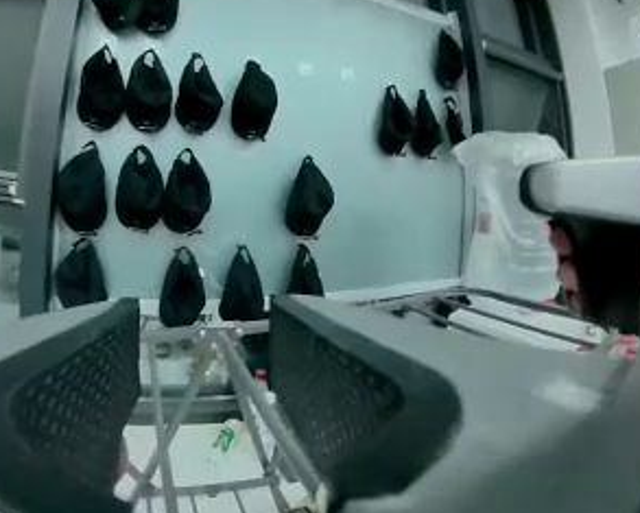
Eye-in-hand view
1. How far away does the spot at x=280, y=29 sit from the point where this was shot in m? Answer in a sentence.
The distance between the lens and the spot at x=280, y=29 is 1.00 meters.
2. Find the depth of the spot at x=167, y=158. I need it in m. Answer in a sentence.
From the lens, the spot at x=167, y=158 is about 0.92 meters away.
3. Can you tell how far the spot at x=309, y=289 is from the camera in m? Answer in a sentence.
The camera's distance to the spot at x=309, y=289 comes out to 1.17 meters.
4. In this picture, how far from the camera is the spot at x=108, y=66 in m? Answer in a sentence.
As far as I can tell, the spot at x=108, y=66 is 0.72 meters from the camera.
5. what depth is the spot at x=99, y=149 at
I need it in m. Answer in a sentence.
The camera's distance to the spot at x=99, y=149 comes out to 0.81 meters.
